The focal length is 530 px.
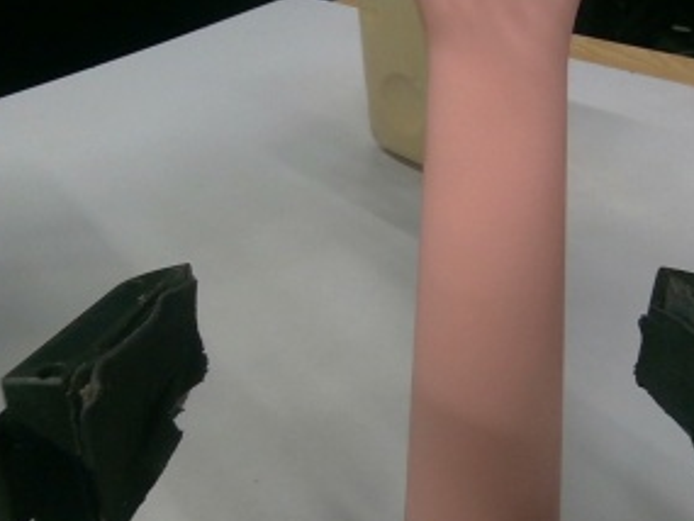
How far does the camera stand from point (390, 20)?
25.9 centimetres

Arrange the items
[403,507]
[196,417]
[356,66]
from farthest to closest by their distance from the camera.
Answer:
[356,66] > [196,417] > [403,507]

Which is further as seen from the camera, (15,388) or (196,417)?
(196,417)

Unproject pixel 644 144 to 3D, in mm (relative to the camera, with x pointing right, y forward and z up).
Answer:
(175, 304, 68)

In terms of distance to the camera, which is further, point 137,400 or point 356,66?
point 356,66

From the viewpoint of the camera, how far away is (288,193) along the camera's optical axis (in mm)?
309

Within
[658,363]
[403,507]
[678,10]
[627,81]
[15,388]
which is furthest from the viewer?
[678,10]

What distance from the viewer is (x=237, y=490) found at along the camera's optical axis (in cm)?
17.9

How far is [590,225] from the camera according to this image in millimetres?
257

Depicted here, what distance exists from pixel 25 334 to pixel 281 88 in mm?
261

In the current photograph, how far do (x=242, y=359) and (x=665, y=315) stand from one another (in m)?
0.170

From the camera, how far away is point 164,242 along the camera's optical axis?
28.8 cm

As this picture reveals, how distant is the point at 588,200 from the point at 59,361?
26.5 centimetres

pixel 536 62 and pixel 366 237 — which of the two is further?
pixel 366 237

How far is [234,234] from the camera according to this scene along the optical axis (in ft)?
0.937

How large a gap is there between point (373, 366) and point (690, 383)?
139mm

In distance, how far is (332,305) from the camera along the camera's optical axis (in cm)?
23.7

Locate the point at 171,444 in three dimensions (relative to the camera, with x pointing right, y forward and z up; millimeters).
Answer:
(-27, 82, -28)

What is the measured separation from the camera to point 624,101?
0.344 m

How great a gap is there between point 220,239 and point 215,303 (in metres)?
0.047

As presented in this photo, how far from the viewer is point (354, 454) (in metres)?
0.183

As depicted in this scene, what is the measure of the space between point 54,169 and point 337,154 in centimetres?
19.4

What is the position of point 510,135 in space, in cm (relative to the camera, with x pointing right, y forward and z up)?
(3.0, 9.5, 2.3)
